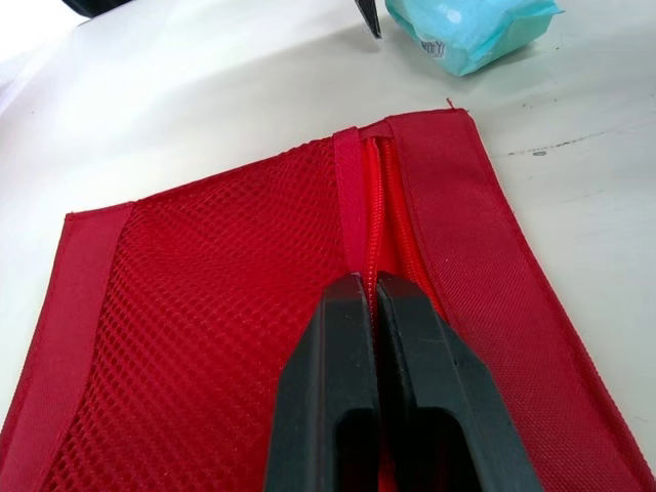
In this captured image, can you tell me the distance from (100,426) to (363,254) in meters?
0.089

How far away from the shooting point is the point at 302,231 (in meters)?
0.126

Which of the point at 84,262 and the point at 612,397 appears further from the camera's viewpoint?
the point at 84,262

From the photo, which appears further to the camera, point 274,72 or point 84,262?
point 274,72

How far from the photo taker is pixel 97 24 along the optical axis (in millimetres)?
460

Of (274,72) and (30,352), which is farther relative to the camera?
(274,72)

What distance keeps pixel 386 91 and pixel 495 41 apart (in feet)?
0.157

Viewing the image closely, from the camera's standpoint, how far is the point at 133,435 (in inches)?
4.32

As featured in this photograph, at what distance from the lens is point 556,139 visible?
0.439 feet

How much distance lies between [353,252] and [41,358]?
11.9 centimetres

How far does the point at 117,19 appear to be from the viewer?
1.437 feet

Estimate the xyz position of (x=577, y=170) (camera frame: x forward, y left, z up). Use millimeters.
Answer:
(124, -76, 25)

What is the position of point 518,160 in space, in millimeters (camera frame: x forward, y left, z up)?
(133, -62, 30)

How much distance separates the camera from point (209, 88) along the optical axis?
0.243 metres

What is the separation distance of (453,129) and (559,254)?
5.5cm

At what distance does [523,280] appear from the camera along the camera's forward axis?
104 mm

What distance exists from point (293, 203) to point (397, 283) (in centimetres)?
5.7

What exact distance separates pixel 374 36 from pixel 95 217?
0.524ft

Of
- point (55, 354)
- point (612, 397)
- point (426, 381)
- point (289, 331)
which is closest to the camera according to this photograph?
point (426, 381)

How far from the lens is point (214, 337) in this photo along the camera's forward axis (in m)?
0.117

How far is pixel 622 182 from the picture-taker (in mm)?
117

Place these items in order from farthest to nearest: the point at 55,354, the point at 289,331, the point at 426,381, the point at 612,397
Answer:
the point at 55,354 → the point at 289,331 → the point at 612,397 → the point at 426,381

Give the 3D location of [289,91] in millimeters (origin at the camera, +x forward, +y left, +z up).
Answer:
(208, 22, 83)
